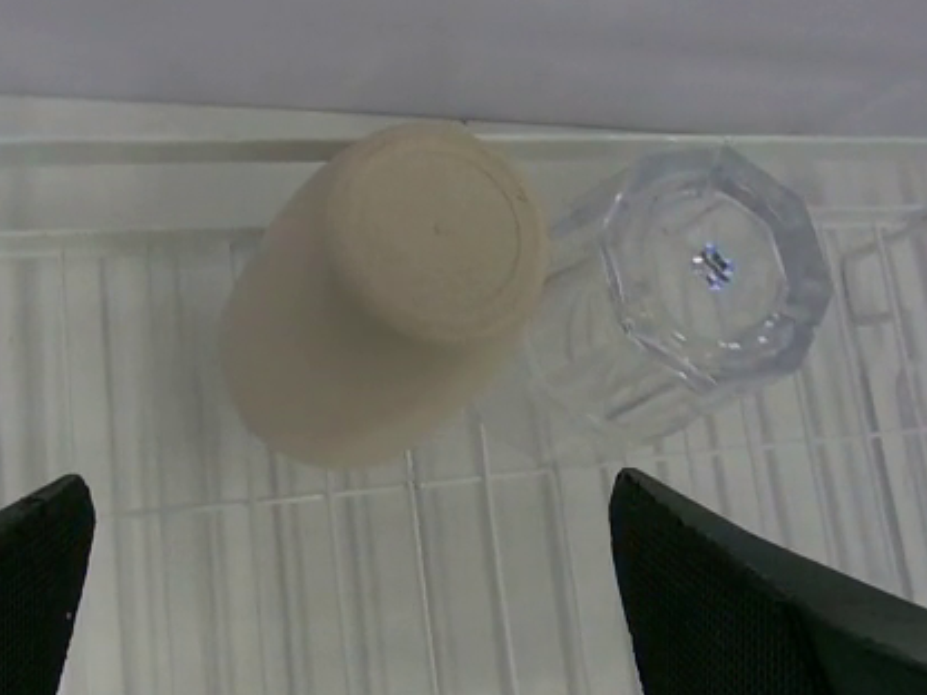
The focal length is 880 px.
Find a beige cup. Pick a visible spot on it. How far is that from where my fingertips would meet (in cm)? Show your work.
Where the fingertips would meet: at (343, 491), depth ≈ 14.9 cm
Beige cup: at (382, 301), depth ≈ 18.2 cm
Ahead = object depth − fingertip depth = 18.2 − 14.9 = 3.3 cm
Right of the fingertips ≈ 0.8 cm
Down from the fingertips ≈ -3.5 cm
Distance = √(ahead² + right² + down²) = √(3.3² + 0.8² + (-3.5)²) = 4.9 cm
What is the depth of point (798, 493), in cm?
36.7
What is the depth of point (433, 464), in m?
0.332
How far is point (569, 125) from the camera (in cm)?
38.1
